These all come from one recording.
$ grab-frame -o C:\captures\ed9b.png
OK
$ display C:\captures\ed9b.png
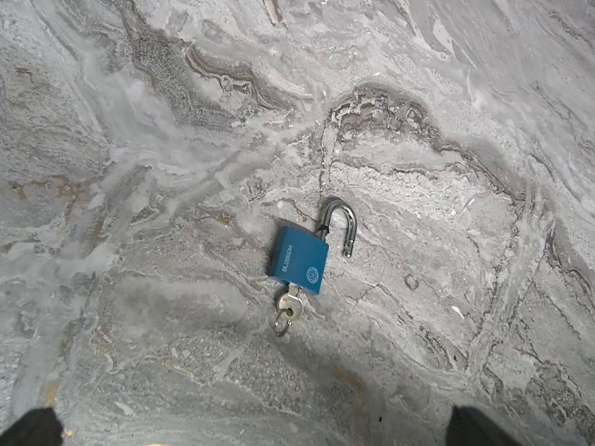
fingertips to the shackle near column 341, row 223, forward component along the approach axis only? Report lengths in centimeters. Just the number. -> 21.1
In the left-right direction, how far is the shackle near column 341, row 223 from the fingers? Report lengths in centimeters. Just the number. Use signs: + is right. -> 6.9
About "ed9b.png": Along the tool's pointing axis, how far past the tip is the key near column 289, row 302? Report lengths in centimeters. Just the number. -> 16.0
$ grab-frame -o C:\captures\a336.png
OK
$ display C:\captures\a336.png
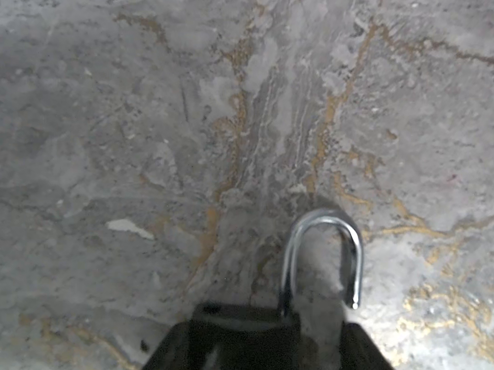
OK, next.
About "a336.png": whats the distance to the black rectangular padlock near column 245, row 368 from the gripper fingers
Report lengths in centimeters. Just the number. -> 1.1
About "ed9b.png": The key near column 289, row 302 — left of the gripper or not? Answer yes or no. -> No.
